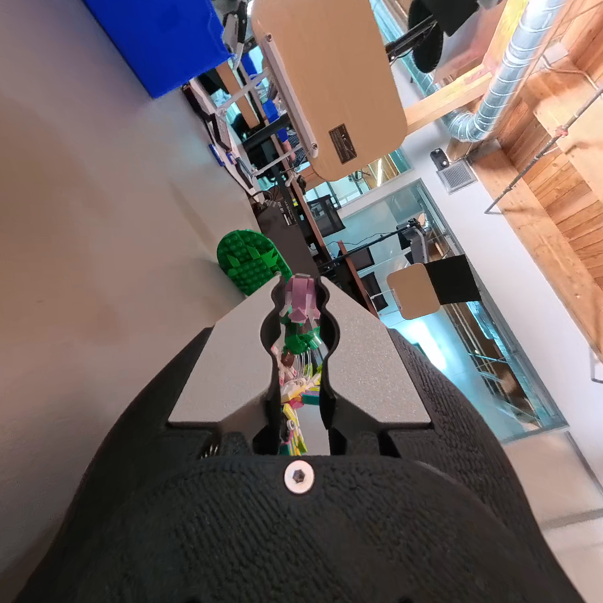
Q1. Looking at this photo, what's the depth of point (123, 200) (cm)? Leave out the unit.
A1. 17.5

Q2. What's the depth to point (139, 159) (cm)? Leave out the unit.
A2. 21.5

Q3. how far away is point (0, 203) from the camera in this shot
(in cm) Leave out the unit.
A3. 10.5

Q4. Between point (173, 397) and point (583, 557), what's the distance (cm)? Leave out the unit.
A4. 519.7

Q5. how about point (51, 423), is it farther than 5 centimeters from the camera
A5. Yes

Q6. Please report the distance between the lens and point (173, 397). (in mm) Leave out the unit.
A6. 70

